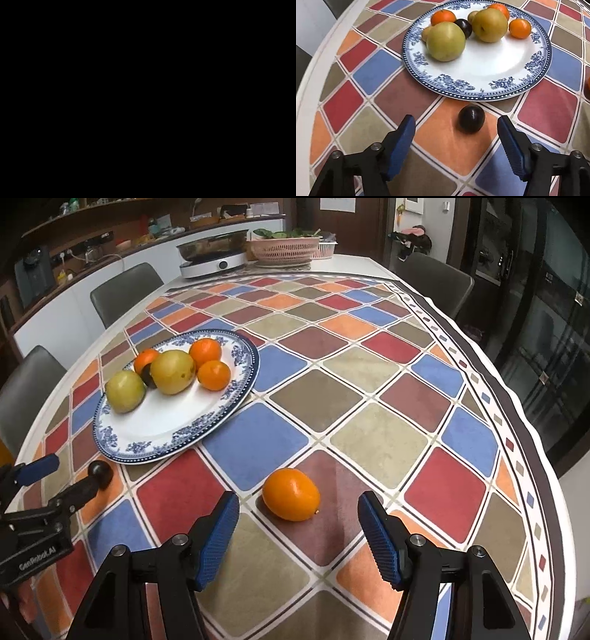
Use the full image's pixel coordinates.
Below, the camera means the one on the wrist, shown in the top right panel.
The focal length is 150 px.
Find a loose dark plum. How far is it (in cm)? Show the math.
Position in the image: (471, 119)
Endpoints: (457, 116), (484, 122)
Span in the image = sqrt((484 - 457)**2 + (122 - 116)**2) = 28 px
Actual span ~ 2.5 cm
Depth = focal length * actual span / span in the image = 150 * 2.5 / 28 = 13.4 cm
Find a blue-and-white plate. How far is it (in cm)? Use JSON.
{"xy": [506, 69], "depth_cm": 17.5}
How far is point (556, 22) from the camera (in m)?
0.238
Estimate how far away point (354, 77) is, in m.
0.194
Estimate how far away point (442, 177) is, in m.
0.115
